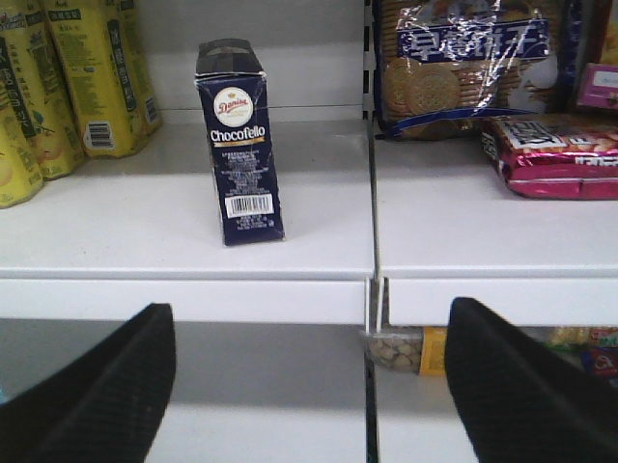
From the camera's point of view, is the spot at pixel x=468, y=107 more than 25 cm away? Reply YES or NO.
YES.
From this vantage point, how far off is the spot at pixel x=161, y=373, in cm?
About 10.7 cm.
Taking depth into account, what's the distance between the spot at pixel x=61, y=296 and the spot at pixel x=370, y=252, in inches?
About 8.3 in.
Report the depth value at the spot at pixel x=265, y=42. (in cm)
About 57.3 cm.
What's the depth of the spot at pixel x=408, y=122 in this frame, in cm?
About 49.4 cm.
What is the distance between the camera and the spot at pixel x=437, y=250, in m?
About 0.309 m.
